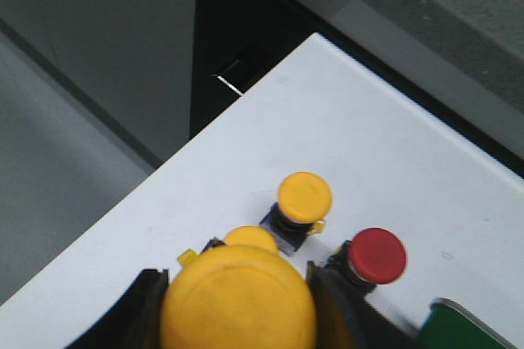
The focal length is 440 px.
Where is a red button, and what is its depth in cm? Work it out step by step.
Pixel: (377, 258)
Edge pixels: (348, 255), (405, 255)
Span in pixels = 405 − 348 = 57 px
True span ≈ 3.7 cm
Distance = focal length × true span / span in pixels = 440 × 3.7 / 57 = 28.6 cm
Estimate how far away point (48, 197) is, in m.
1.168
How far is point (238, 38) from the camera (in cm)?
57.1
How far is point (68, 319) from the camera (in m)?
0.322
